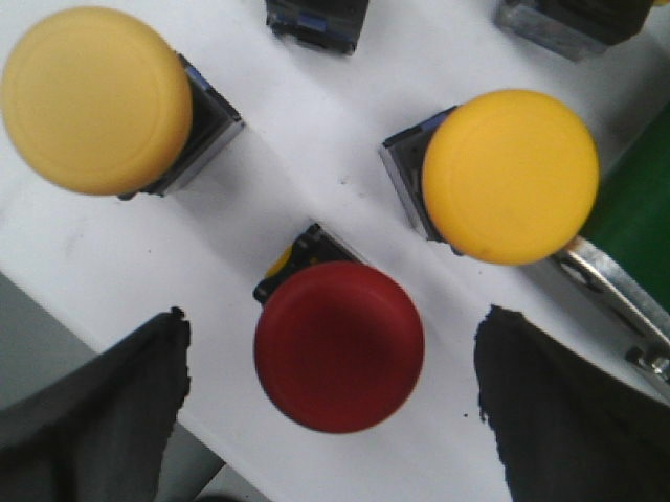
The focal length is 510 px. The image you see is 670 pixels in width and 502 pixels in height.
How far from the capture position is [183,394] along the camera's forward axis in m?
0.124

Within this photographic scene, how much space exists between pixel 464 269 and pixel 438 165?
0.285 ft

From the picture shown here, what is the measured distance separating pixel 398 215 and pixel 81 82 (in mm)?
114

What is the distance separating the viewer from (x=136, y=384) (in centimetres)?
9.2

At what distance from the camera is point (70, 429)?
0.228 ft

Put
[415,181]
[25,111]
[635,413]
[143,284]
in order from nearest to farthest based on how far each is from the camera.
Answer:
[635,413] → [25,111] → [415,181] → [143,284]

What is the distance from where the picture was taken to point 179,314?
0.120m

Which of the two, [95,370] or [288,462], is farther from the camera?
[288,462]

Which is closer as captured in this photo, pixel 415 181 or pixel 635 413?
pixel 635 413

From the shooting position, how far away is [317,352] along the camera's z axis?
11.3cm

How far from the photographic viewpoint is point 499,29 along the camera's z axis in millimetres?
182

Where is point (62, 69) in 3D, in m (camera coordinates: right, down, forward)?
(-0.055, -0.032, 0.104)

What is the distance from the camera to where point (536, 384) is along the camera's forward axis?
0.309ft

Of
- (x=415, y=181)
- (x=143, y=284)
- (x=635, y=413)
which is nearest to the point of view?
(x=635, y=413)

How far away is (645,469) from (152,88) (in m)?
0.104

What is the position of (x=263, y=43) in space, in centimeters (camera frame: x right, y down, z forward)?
(-2.5, -6.4, 17.9)

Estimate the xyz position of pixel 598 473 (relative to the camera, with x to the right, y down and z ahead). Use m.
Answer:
(0.037, 0.034, 0.072)

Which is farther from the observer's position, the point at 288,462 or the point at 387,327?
the point at 288,462

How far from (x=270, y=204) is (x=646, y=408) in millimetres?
134

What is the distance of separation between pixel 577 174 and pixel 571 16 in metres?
0.069

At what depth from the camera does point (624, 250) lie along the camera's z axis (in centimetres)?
11.9

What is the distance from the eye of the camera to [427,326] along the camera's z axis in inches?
7.54

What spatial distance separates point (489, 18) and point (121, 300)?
0.164m
